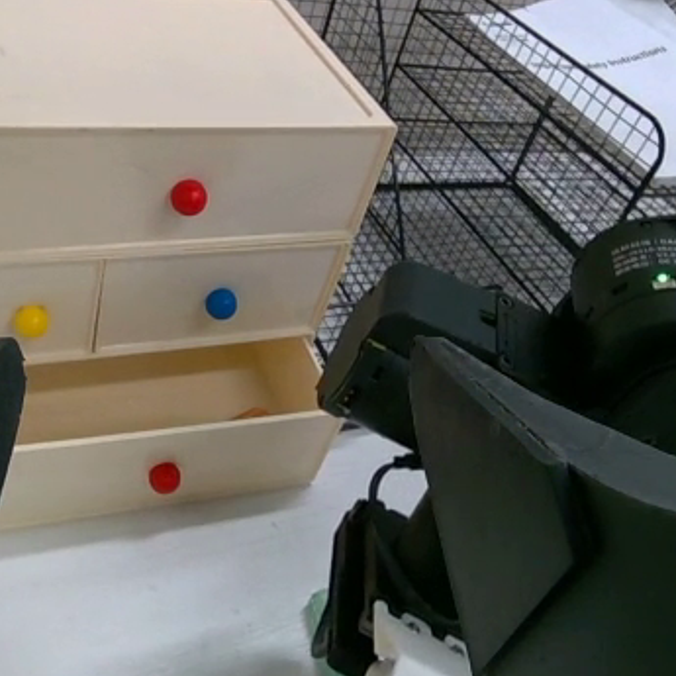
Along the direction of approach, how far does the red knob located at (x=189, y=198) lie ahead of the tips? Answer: around 19.5 centimetres
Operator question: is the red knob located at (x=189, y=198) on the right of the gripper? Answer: no
